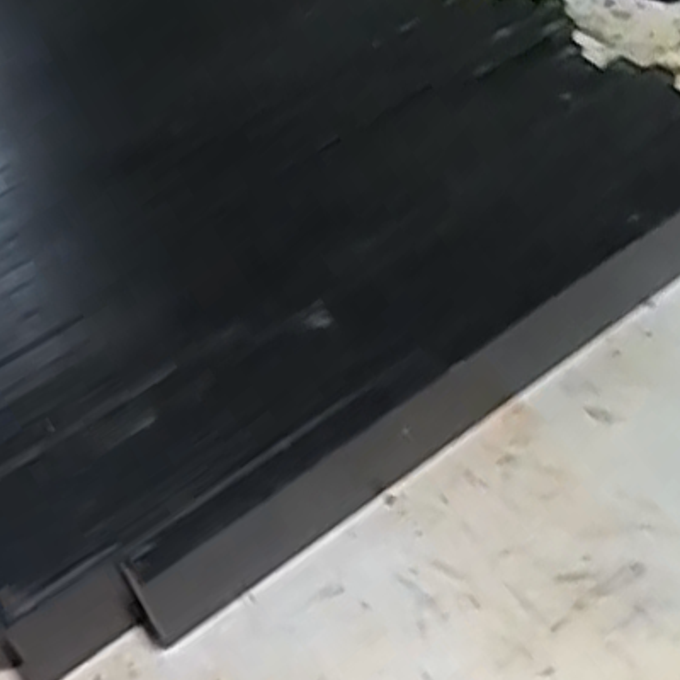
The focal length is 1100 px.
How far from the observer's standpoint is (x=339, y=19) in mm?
574

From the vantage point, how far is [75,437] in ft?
1.412

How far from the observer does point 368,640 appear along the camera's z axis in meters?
0.414

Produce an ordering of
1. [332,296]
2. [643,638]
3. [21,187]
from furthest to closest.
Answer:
[21,187], [332,296], [643,638]

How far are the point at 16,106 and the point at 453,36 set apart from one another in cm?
23.3

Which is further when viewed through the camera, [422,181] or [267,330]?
[422,181]

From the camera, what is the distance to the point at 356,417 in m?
0.417

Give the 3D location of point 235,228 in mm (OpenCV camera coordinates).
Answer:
(-45, -48, 475)

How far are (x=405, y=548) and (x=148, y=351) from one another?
0.130m

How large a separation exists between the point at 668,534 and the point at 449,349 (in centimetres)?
11.1

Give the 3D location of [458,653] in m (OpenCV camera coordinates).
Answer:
(0.043, 0.115, 0.408)

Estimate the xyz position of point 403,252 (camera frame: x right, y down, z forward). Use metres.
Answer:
(0.027, -0.037, 0.466)

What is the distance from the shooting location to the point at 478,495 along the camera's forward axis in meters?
0.448

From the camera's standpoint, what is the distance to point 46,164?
0.540 m

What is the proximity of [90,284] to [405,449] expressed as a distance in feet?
0.507

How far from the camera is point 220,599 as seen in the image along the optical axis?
1.386 feet

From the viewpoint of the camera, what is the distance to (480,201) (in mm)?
486

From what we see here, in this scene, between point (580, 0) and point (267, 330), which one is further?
point (580, 0)

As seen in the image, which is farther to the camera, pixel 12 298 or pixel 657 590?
pixel 12 298

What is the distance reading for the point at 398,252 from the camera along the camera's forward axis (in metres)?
0.468

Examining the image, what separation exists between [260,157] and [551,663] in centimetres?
25.5

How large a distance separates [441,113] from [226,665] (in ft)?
0.873

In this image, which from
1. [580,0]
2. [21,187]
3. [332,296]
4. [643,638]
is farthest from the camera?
[580,0]
